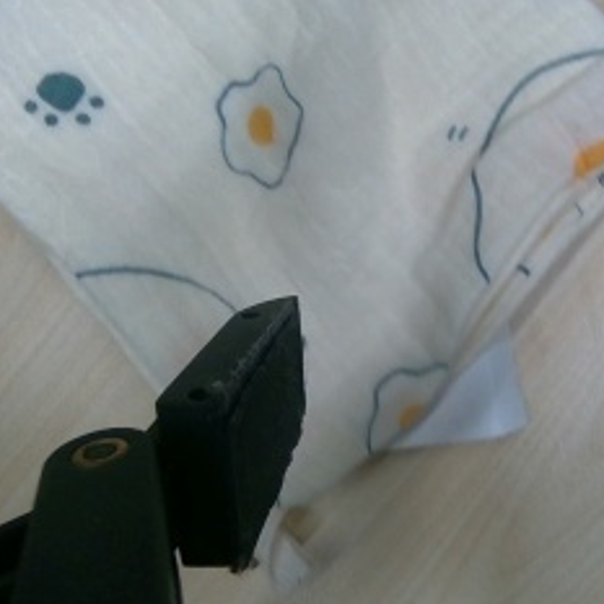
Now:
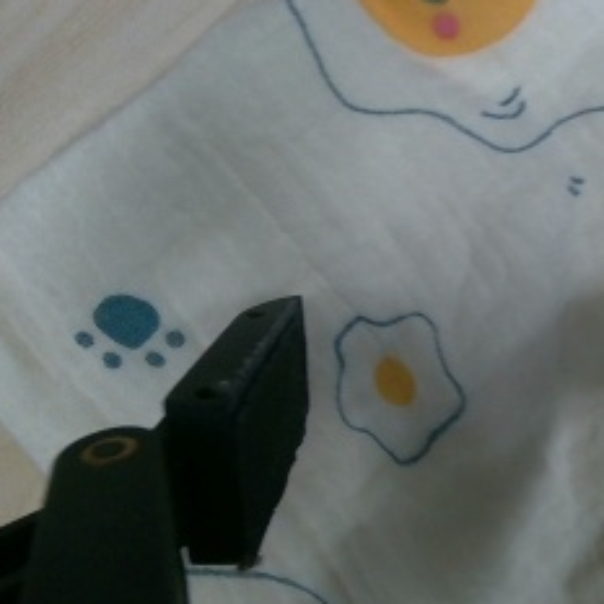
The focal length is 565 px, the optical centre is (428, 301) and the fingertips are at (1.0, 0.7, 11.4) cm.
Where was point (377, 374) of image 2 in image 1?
[249, 124]
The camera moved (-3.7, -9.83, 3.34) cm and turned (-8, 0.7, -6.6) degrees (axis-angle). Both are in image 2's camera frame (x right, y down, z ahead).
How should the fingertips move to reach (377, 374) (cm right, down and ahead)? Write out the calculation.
Same point in image 1: (249, 124)
Lens distortion: small
Corrected for the turn = (249, 124) rotated by (8, -0.7, 6.6) degrees = (258, 10)
Shift in y = 10 − 374 = -364 px
Pixels from centre = 10 − 301 = -291 px
Depth = (focal length × move down − pixels from centre × move ahead) ÷ shift = (565 × (-9.83) − (-291) × 3.34) ÷ (-364) = (-5553.95 − (-971.94)) ÷ (-364) = -4582.01 ÷ (-364) = 12.6 cm
Right of the camera = (x − centre x) × depth ÷ focal length = (377 − 428) × 12.6 ÷ 565 = -1.1 cm
Down from the camera = (y − centre y) × depth ÷ focal length = (374 − 301) × 12.6 ÷ 565 = 1.6 cm
Offset = (right, down, depth) − fingertips = (-1.1, 1.6, 12.6) − (1.0, 0.7, 11.4) = (-2.1, 0.9, 1.2) cm
Is that point where the fingertips would close? maybe
